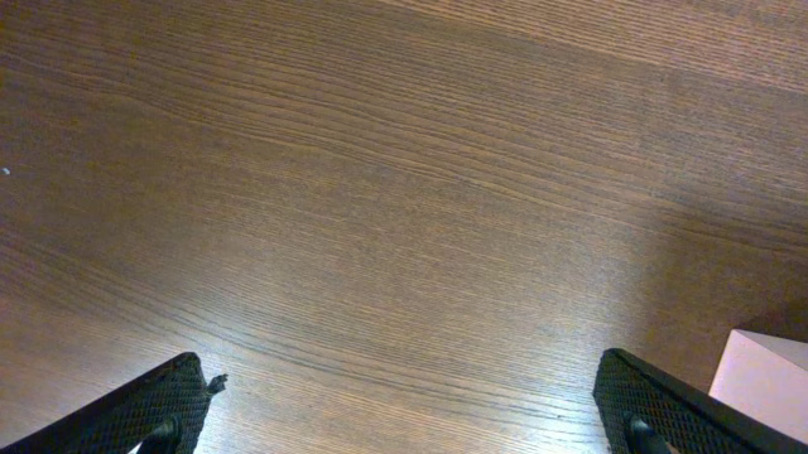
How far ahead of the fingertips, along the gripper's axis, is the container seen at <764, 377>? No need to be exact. Around 11 centimetres forward.
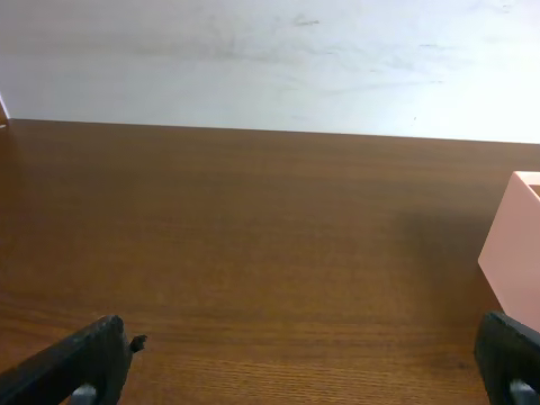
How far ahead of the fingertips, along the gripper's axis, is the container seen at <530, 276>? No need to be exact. Around 15 centimetres forward.
